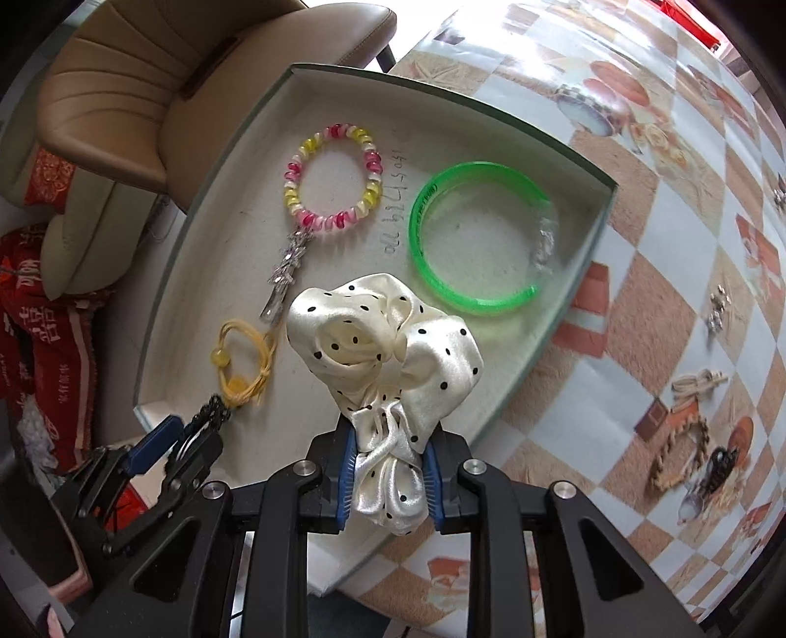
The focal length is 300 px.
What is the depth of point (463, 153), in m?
0.140
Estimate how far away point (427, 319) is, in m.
0.104
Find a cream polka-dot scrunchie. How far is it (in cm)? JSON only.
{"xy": [388, 344], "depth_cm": 9.8}
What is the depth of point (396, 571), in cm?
16.9
